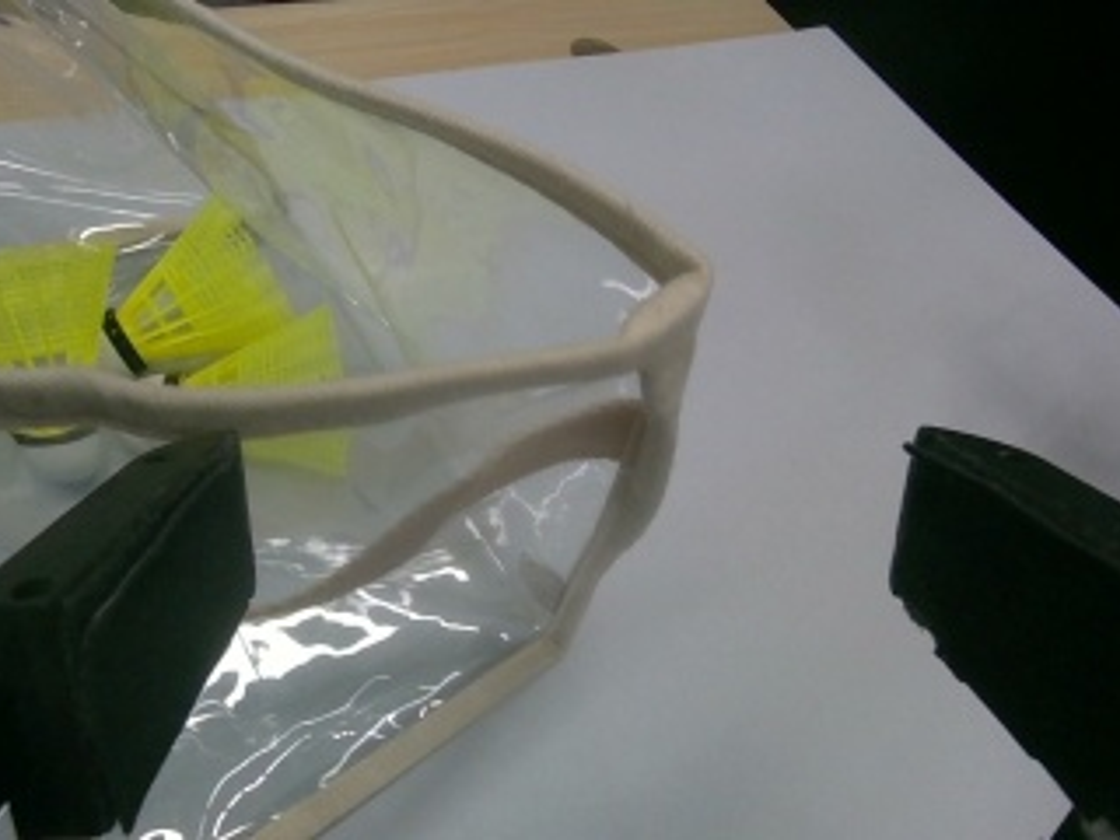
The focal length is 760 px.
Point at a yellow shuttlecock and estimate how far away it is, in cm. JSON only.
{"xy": [211, 302], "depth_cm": 28.6}
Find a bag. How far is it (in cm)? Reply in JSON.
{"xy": [495, 299], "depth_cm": 38.2}
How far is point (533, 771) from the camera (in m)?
0.270
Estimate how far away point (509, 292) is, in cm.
38.7
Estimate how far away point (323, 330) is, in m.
0.275
